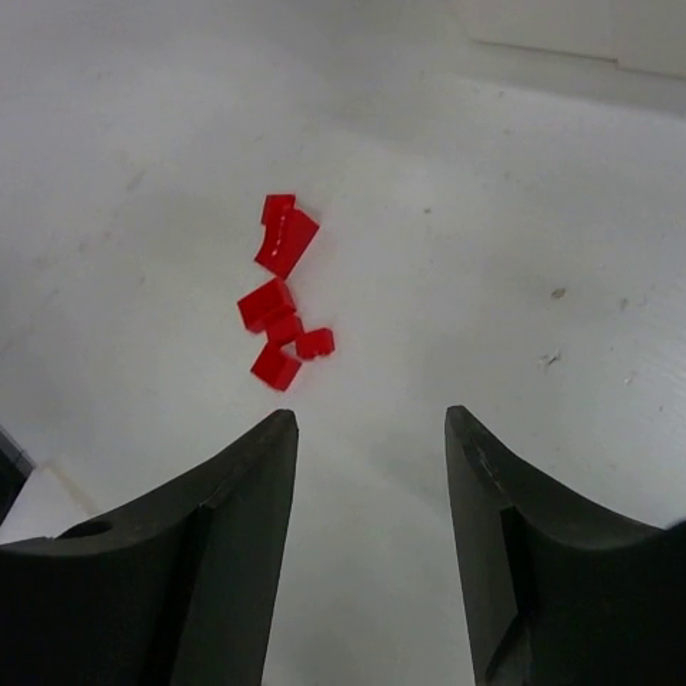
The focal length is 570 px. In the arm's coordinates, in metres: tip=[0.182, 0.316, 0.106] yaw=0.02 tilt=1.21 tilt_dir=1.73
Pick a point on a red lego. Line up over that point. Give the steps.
Red lego: pixel (270, 303)
Going straight down, the gripper lands at: (455, 454)
Offset right in the image ≈ -0.081 m
Offset up in the image ≈ 0.072 m
Image right, in the arm's axes = (cos(yaw), sin(yaw)) = (cos(0.02), sin(0.02)) = (1.000, 0.020)
Image up, in the arm's axes = (-sin(yaw), cos(yaw)) = (-0.020, 1.000)
Move = offset right × image right + offset up × image up = -0.081 × (1.000, 0.020) + 0.072 × (-0.020, 1.000) = (-0.082, 0.070) m
New position = tip + move = (0.182, 0.316) + (-0.082, 0.070) = (0.100, 0.386) m
Length of the move = √((-0.082)² + 0.070²) = 0.108 m
Lined up before the move (within 0.02 m)? 0.108 ≥ 0.02, so no
